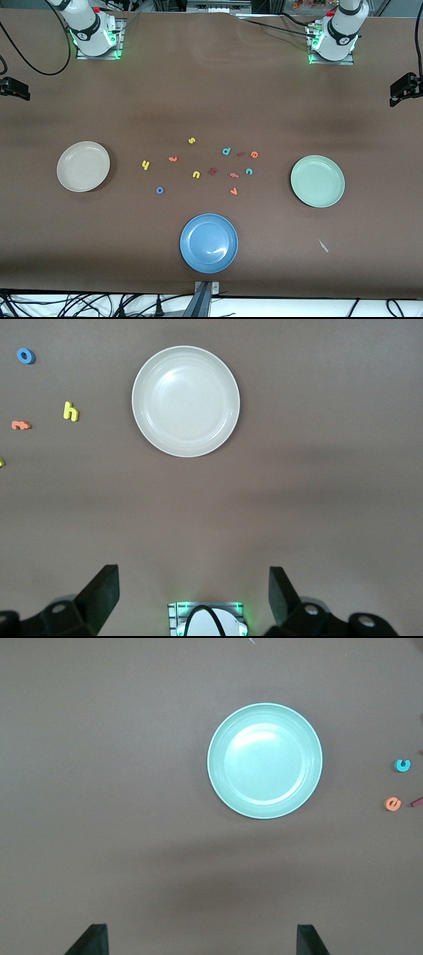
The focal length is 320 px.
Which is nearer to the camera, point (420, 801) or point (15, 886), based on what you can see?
point (420, 801)

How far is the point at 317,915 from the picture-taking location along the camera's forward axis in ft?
1.949

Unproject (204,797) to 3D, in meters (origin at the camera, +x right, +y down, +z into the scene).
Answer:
(-0.012, 0.001, 0.583)

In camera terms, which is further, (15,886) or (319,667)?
(15,886)

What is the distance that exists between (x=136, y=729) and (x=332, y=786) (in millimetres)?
367

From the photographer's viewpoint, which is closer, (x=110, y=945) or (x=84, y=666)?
(x=84, y=666)

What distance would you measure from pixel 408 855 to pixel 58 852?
656mm

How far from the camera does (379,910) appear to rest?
590 millimetres

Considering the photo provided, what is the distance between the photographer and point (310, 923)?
59.6 centimetres

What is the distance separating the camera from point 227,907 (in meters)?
0.599

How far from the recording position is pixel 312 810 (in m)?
0.579

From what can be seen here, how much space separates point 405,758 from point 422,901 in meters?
0.276

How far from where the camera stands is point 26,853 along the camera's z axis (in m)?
0.603

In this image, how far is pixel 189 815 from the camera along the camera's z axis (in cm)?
58.7

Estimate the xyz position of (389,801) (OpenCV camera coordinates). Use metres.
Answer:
(0.324, 0.008, 0.568)

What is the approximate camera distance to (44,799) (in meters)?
0.593

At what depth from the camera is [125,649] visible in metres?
0.565

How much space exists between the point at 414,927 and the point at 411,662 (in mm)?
490

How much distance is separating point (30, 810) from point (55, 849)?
0.277ft

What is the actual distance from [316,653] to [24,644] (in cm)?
50.4

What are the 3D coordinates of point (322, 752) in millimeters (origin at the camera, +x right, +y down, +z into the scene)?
(200, -79, 569)
